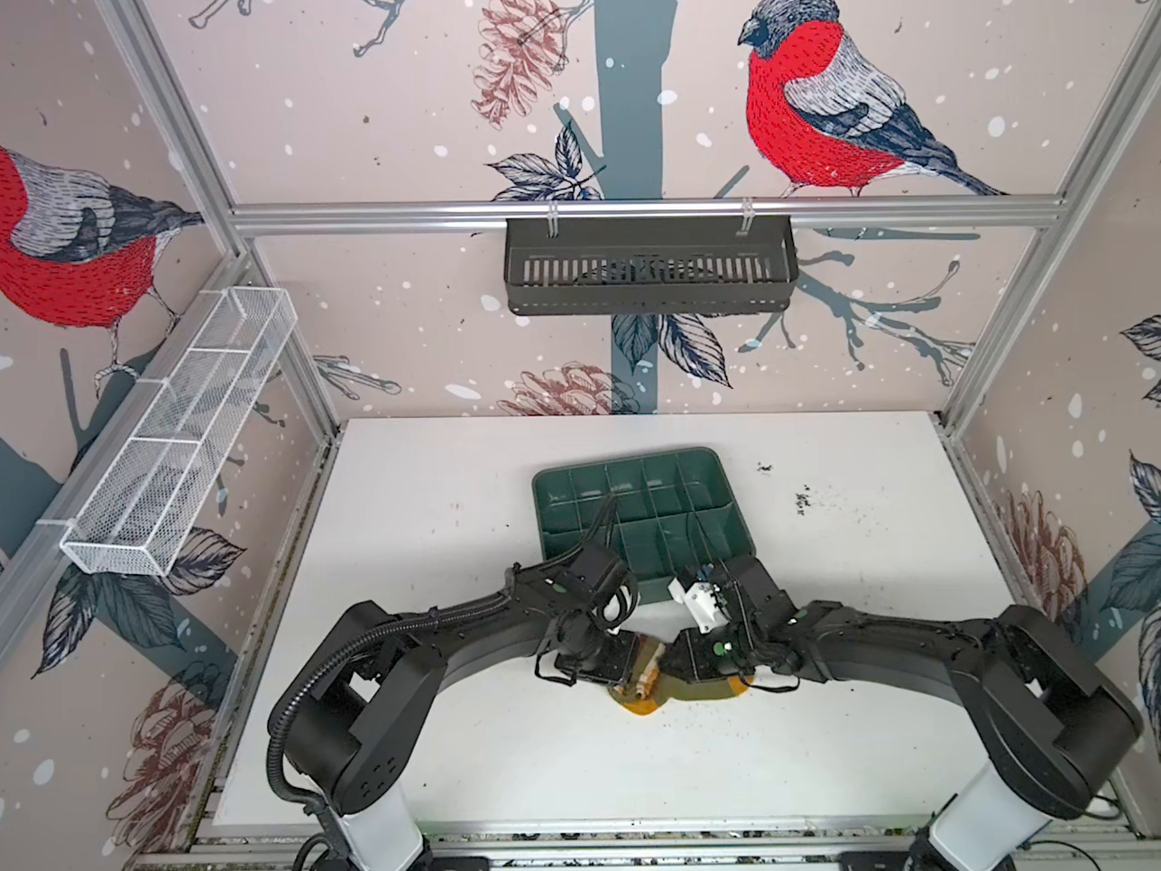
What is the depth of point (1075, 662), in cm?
49.0
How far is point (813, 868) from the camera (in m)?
0.77
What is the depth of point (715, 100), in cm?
86.7
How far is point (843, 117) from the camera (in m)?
0.88
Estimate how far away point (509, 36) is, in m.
0.80
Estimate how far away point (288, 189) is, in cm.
91.4
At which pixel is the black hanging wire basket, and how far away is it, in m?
(551, 266), 0.952 m
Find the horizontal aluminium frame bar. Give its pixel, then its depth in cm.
(945, 212), 93.2 cm
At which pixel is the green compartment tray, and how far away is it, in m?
(673, 511), 1.104 m
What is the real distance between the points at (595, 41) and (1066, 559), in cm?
96.6
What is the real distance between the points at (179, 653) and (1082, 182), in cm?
136.7
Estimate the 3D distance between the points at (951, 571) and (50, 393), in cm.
119.1
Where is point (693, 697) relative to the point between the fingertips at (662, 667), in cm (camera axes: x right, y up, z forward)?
4.1, -3.8, -0.8
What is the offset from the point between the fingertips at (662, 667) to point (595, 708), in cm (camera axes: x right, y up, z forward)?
-9.1, -5.4, -0.6
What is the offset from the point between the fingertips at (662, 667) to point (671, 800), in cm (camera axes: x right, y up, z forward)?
0.4, -14.0, -8.1
